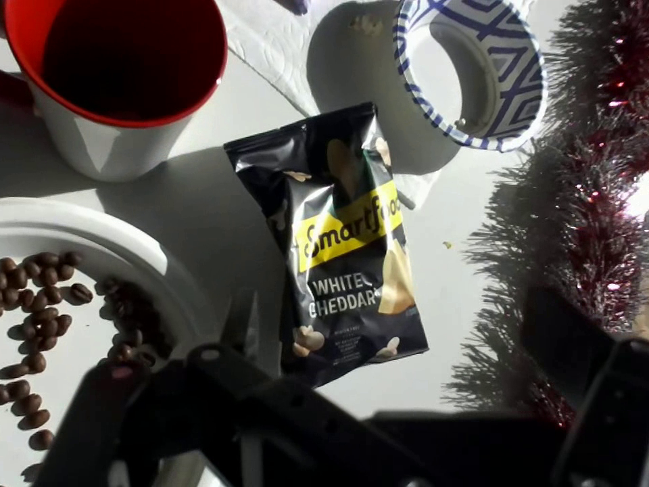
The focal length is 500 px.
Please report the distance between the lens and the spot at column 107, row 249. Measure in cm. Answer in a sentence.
The depth of the spot at column 107, row 249 is 26.5 cm.
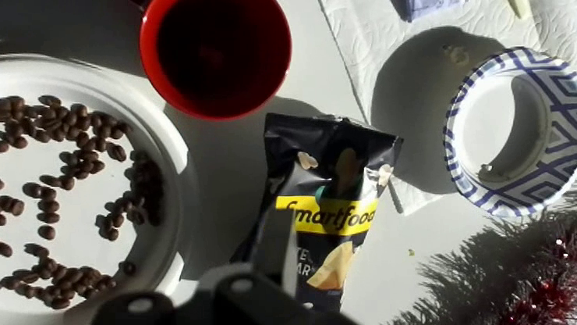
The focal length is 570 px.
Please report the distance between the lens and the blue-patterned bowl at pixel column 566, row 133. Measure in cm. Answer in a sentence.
The depth of the blue-patterned bowl at pixel column 566, row 133 is 49.7 cm.
